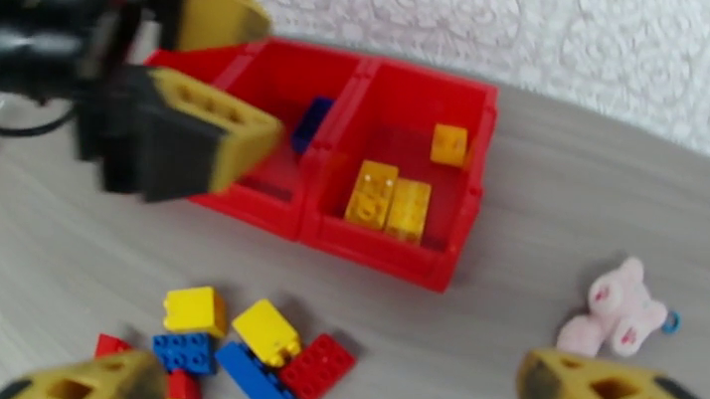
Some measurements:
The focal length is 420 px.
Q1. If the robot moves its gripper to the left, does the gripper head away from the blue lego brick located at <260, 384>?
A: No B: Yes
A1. A

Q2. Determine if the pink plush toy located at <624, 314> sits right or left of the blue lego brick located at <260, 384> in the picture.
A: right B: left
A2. A

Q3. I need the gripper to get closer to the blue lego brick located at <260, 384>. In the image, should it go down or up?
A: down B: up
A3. A

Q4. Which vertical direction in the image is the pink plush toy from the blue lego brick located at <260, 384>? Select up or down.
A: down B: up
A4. B

